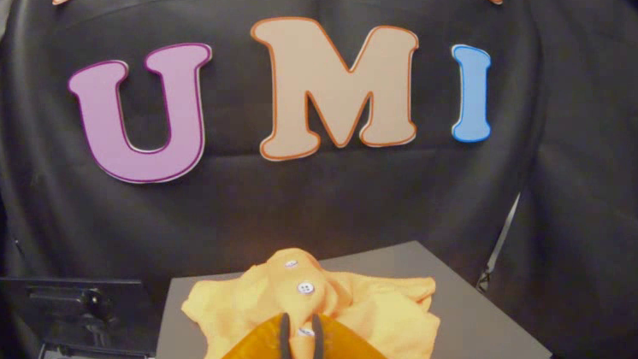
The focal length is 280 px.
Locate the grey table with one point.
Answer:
(487, 329)

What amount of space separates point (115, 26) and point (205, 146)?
0.376 metres

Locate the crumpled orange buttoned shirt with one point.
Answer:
(350, 303)

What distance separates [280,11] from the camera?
17.58 inches

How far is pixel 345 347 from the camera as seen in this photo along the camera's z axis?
96mm

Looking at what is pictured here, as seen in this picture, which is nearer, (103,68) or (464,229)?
(103,68)

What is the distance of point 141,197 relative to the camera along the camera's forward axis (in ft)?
1.663

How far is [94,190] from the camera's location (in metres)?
0.471

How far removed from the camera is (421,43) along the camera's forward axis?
533 mm

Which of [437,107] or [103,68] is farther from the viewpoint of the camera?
[437,107]

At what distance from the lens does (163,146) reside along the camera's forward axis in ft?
1.601

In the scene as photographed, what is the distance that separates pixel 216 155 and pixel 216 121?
0.077m

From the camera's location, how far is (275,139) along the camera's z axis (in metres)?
0.525

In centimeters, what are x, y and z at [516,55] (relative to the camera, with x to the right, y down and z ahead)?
(60.6, -45.6, 61.7)

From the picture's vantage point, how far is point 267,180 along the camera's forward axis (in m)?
0.561

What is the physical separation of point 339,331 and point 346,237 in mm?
544

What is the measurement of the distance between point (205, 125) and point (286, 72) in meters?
0.190

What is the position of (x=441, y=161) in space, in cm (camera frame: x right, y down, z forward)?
(30.1, -5.7, 64.4)

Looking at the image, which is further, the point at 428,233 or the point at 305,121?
the point at 428,233
